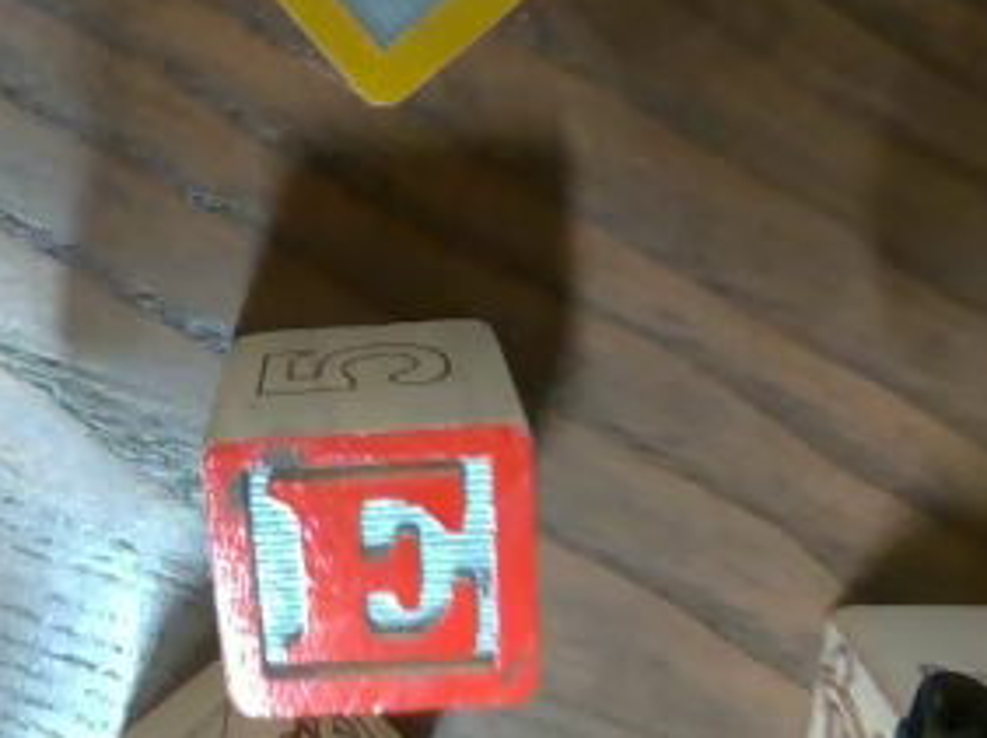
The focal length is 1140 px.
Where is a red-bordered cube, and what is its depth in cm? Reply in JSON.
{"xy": [369, 466], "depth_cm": 10.2}
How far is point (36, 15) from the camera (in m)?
0.118
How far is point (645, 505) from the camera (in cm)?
13.6
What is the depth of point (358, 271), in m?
0.127
